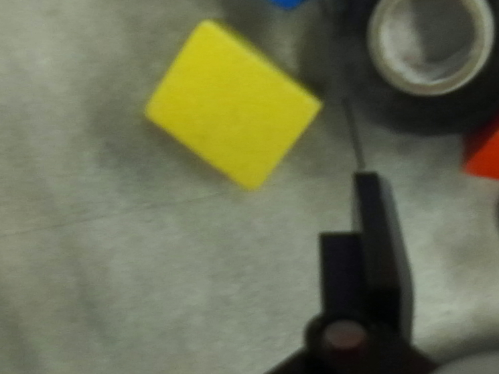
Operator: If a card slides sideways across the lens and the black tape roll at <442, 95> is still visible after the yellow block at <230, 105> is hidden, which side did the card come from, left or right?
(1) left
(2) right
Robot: (1) left
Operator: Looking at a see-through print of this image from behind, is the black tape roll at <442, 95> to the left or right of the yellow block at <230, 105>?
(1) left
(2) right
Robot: (1) left
